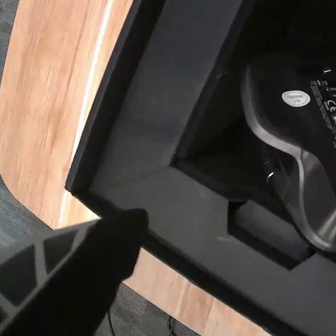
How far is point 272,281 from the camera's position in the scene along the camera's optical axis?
6.86 inches

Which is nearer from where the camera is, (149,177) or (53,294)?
(53,294)

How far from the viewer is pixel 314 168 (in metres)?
0.158

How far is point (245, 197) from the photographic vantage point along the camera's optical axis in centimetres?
18.5

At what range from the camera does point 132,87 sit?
20.1cm

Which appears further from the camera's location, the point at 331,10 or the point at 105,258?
the point at 331,10

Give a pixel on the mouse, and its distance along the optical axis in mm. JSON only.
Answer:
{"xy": [329, 130], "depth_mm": 166}

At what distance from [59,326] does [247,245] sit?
0.373ft

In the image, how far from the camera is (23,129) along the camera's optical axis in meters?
0.469

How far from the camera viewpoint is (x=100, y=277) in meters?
0.098

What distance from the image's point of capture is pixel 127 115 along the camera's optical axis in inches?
8.08

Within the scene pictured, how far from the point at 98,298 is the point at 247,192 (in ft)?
0.356

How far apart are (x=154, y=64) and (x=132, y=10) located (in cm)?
2.9

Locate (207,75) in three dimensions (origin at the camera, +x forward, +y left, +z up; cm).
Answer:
(17.8, -1.7, 4.5)

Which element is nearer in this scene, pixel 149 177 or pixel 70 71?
pixel 149 177

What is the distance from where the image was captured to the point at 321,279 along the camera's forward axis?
16.2 cm

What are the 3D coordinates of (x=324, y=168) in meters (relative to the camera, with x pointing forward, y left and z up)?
(0.155, -0.069, -0.001)
